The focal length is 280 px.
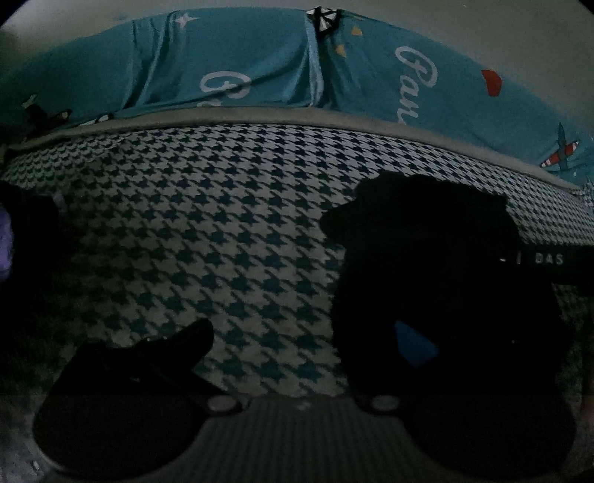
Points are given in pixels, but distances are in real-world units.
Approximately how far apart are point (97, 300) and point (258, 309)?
0.444ft

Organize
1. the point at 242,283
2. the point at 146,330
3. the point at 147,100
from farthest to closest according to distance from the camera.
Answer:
1. the point at 147,100
2. the point at 242,283
3. the point at 146,330

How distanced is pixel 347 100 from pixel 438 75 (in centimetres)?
17.0

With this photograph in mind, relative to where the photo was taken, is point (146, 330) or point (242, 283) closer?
point (146, 330)

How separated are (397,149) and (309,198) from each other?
0.176 m

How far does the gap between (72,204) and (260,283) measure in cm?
23.9

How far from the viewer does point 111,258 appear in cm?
20.0

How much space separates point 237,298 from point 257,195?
4.31 inches

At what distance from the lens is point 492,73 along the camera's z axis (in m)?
0.344

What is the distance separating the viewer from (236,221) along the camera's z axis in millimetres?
242

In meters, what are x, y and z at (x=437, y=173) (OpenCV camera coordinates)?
(0.182, -0.112, 0.335)

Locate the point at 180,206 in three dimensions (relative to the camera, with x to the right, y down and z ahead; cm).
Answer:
(-11.8, -4.7, 24.4)

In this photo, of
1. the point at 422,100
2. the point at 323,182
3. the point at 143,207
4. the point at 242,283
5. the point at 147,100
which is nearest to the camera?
the point at 242,283

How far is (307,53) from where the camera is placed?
0.317 meters

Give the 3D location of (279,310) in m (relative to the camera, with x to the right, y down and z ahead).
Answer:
(-0.017, 0.040, 0.200)

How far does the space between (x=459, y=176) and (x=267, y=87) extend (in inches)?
12.01

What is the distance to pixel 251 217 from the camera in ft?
0.807

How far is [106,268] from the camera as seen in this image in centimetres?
19.4

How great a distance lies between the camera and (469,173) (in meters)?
0.356

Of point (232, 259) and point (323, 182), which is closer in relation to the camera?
point (232, 259)

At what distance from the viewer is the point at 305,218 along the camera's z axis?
0.253 m

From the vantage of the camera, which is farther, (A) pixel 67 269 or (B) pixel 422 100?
(B) pixel 422 100

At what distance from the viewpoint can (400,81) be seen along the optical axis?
352 millimetres
